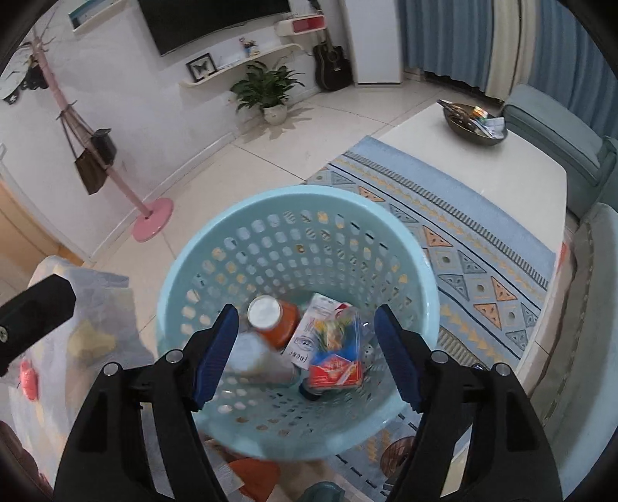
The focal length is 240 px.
Prompt: Report the depth value at the white carton at (305,340).
Response: 37.8 centimeters

Prompt: Camera-wise, the pink coat stand at (151,221) or the white coffee table at (501,165), which is closer?
Response: The white coffee table

Prompt: Which one is more distant from the lens: the white cap at (275,319) or the patterned blue rug at (462,247)?
Response: The patterned blue rug

Prompt: Compared with the pale bottle at (255,360), is the potted plant at (270,89) farther from the camera?
Response: Yes

Prompt: Which sits in front relative to the camera, the point at (263,69) or the point at (474,217)?
Response: The point at (474,217)

